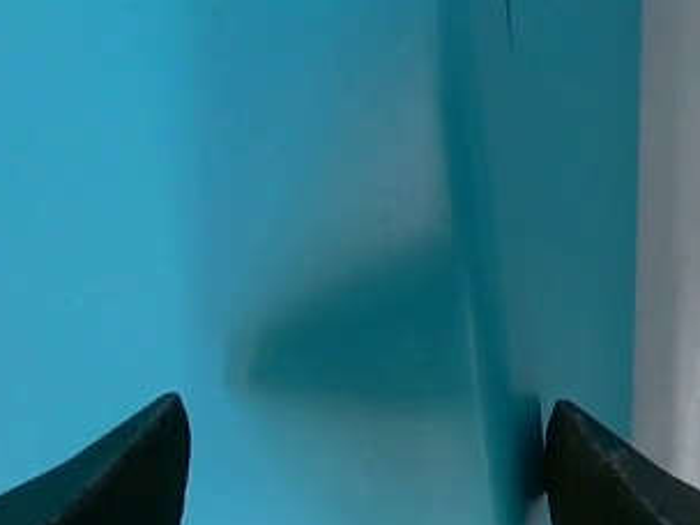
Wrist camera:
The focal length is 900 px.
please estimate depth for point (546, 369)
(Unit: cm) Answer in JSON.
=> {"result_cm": 14.9}
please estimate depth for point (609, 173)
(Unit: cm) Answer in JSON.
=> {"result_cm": 16.5}
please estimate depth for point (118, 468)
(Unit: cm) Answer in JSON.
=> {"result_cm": 11.0}
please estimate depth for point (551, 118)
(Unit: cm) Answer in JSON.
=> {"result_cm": 14.4}
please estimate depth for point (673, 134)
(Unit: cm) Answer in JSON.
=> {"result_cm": 16.9}
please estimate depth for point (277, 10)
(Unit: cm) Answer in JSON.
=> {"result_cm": 13.4}
